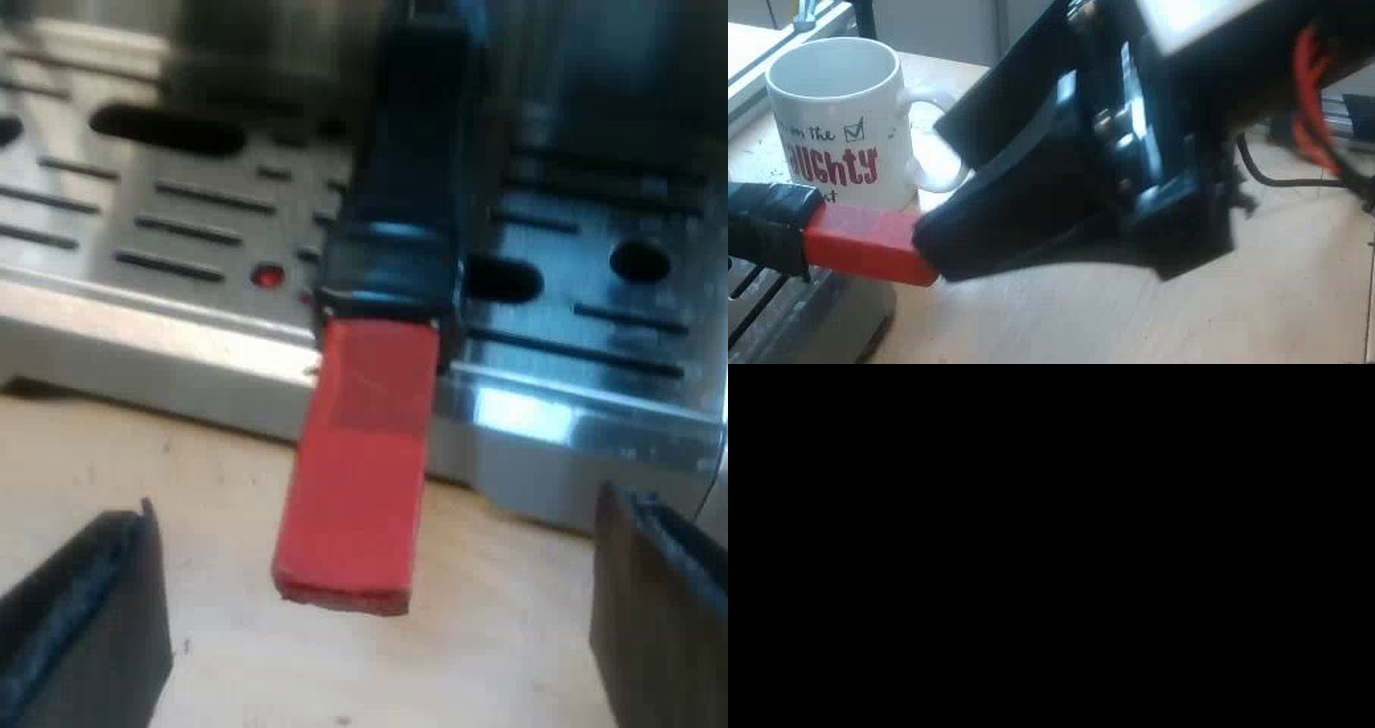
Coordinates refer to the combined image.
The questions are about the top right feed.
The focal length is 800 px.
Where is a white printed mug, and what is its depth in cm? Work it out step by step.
Position in the image: (846, 121)
Opposite edges: (773, 112), (910, 128)
Size in pixels = √((910 − 773)² + (128 − 112)²) = 138 px
True size ≈ 8.1 cm
Depth = focal length × true size / size in pixels = 800 × 8.1 / 138 = 47.0 cm
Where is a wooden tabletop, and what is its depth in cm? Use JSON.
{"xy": [1137, 359], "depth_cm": 43.2}
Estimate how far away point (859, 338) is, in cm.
41.3
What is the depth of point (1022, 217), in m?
0.230
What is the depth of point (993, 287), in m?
0.476
